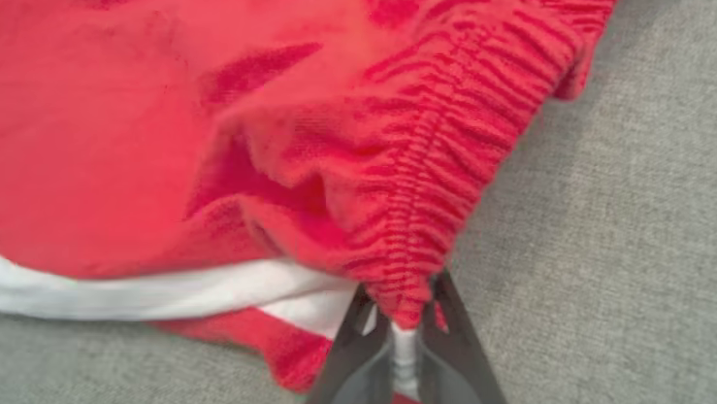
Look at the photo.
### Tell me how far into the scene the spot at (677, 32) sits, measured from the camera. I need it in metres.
0.141

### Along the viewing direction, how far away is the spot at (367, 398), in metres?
0.068

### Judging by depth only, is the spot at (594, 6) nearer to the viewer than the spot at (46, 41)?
Yes.

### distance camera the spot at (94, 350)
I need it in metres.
0.134

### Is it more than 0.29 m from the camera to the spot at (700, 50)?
No.

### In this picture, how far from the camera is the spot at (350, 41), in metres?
0.135

